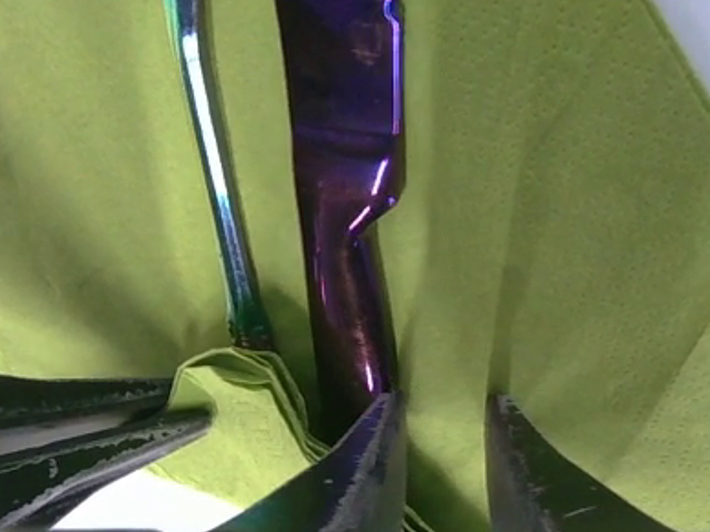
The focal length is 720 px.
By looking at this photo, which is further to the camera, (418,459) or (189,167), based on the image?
(418,459)

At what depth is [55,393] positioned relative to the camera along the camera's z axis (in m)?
0.15

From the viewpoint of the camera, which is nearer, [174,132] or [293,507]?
[293,507]

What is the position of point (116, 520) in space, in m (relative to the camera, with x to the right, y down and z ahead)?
(-0.079, 0.085, 0.243)

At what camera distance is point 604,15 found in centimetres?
9.5

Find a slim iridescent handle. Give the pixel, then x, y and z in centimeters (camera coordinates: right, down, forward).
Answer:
(215, 159), at (-2.5, -1.9, 13.5)

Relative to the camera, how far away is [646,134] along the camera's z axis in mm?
101

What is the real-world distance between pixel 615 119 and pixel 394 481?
6.8cm

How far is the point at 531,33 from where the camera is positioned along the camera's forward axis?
0.10 meters

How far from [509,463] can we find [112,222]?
100mm

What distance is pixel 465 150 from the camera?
11.5cm

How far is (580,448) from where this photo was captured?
0.14 metres

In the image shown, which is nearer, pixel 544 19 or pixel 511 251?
pixel 544 19

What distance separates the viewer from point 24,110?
15.0cm

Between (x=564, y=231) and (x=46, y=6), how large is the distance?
9.6cm

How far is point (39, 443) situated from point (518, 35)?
4.54 inches

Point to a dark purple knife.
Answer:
(337, 105)

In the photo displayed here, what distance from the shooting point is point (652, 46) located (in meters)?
0.10

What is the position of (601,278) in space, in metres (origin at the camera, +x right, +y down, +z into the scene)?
(0.042, 0.002, 0.117)
